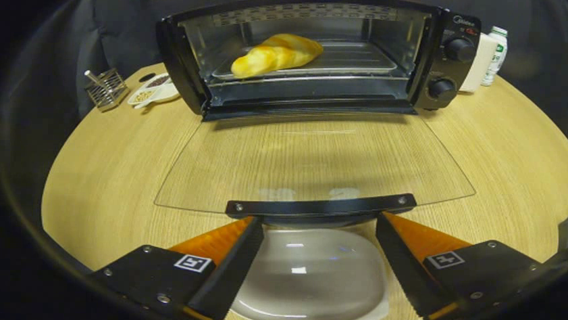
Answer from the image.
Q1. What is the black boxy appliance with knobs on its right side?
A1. A toaster oven

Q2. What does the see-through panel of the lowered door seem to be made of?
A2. Glass

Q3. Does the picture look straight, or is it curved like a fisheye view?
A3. Curved, like a fisheye view

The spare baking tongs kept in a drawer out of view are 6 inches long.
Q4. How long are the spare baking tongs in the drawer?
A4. 6 inches

Q5. Estimate, in the real 3D scene, the distance from point [429, 200] to the white container at [481, 63]. In metres, please.
A5. approx. 0.348 metres

